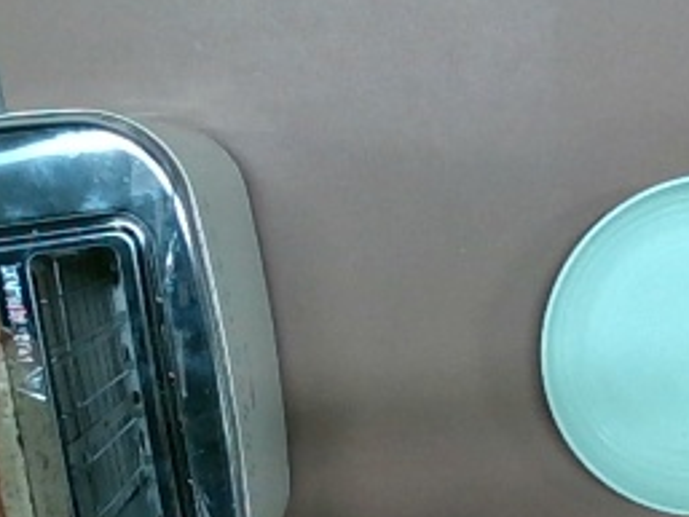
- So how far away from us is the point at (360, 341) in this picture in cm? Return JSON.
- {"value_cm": 60.4}
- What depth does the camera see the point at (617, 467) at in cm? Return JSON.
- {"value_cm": 59.1}
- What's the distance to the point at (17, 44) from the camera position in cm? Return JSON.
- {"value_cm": 59.7}
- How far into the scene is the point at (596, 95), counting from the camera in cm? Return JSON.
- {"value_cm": 58.5}
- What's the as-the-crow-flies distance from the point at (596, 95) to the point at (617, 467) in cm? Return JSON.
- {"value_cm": 21.5}
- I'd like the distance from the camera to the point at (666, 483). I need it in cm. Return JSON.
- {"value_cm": 59.2}
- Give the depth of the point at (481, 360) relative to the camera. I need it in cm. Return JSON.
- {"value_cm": 60.2}
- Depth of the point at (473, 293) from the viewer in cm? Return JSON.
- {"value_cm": 59.9}
